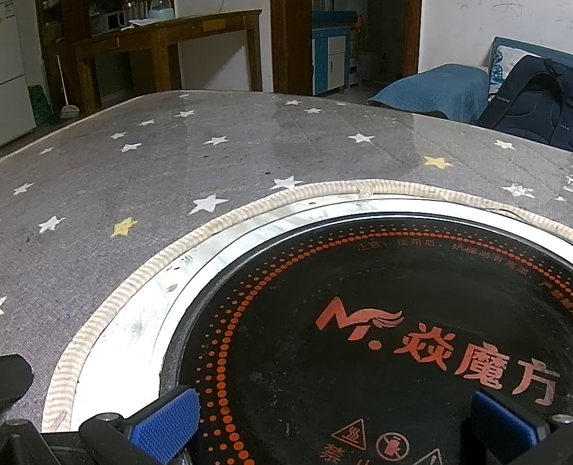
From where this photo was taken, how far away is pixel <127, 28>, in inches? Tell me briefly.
Pixel <127, 28> sits about 72.0 inches away.
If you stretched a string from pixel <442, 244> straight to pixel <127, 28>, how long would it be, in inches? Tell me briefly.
About 83.3 inches.
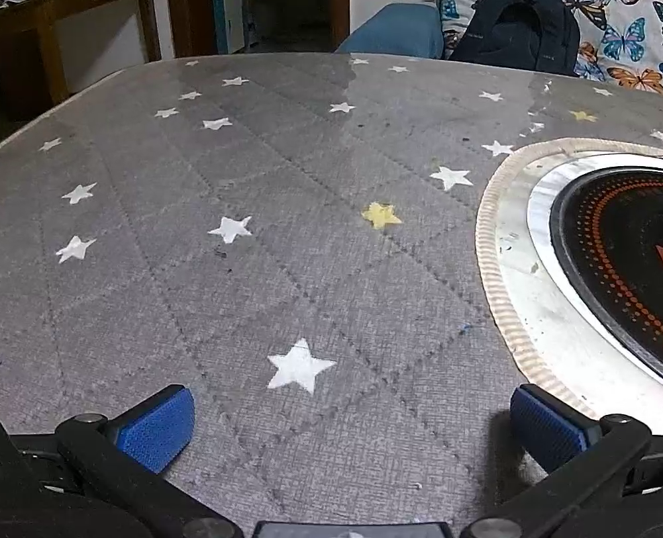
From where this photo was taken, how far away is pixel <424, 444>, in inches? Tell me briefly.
Pixel <424, 444> sits about 5.7 inches away.
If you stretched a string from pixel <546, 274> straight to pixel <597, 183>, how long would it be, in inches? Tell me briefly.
About 4.6 inches.
